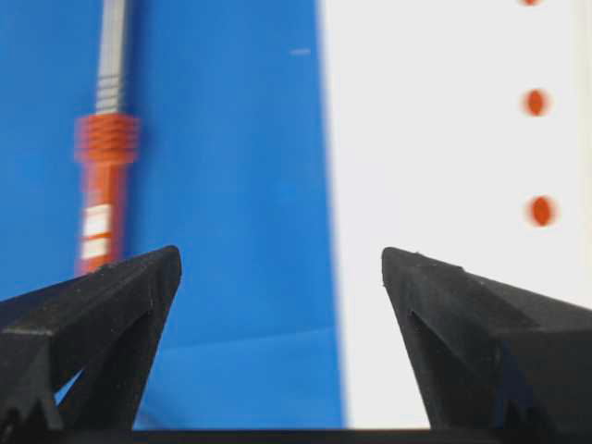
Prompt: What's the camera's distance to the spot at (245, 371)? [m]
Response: Somewhere near 0.332 metres.

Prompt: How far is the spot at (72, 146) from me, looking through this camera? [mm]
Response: That's 323 millimetres.

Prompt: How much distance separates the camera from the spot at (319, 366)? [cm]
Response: 33.8 centimetres.

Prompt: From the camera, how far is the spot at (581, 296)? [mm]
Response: The depth is 355 millimetres.

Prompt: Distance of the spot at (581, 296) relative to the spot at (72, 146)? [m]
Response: My estimate is 0.302 metres.

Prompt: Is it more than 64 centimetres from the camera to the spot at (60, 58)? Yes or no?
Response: No.

